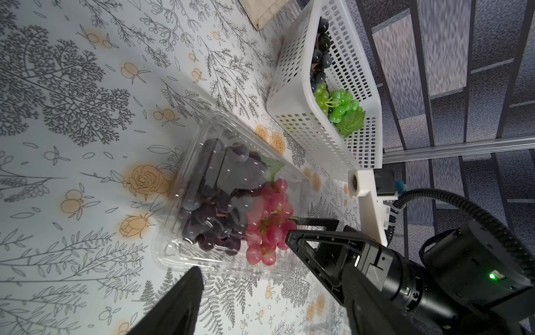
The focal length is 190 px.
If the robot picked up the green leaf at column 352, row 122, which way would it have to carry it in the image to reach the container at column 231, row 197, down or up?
down

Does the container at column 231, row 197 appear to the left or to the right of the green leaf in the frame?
left

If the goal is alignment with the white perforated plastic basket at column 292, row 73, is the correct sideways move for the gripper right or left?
right

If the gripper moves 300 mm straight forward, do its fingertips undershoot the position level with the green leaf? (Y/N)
Y

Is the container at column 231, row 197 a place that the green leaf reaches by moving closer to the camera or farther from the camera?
closer

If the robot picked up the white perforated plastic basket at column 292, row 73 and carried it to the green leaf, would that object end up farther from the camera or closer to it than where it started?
farther

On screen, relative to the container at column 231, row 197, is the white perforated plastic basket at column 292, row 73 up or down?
up

